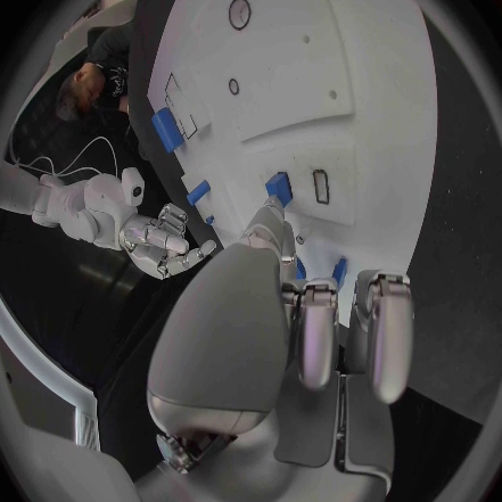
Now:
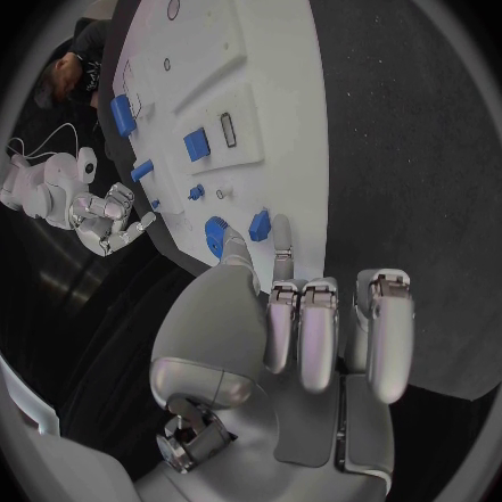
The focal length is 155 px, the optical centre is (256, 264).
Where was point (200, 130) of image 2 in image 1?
[283, 175]
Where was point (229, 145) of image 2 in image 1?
[319, 200]
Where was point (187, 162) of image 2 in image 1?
[258, 196]
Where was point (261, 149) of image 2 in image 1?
[355, 214]
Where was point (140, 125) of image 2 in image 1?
[190, 142]
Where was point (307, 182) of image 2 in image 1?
[393, 252]
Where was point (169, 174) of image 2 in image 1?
[229, 198]
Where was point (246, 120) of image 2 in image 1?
[346, 186]
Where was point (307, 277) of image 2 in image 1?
hidden
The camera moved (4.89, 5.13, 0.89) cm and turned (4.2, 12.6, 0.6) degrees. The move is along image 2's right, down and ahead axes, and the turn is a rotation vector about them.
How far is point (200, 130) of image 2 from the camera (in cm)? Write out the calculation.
In image 1: (283, 175)
Lens distortion: too large to triangulate
Depth ≈ 12.3 cm
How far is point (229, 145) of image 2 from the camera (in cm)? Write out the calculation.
In image 1: (319, 200)
Lens distortion: too large to triangulate
Depth ≈ 12.2 cm
